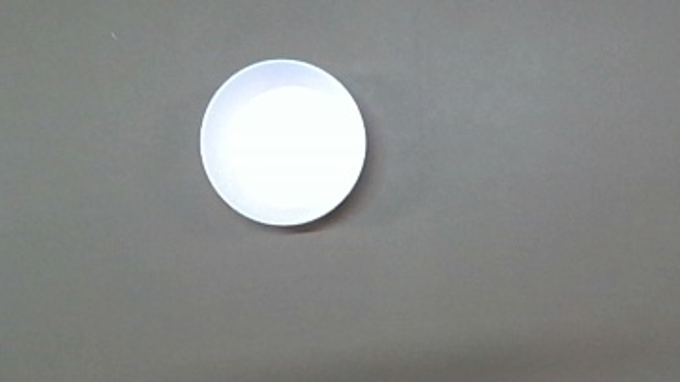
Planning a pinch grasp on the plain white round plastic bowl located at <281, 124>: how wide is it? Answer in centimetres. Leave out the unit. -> 12.5
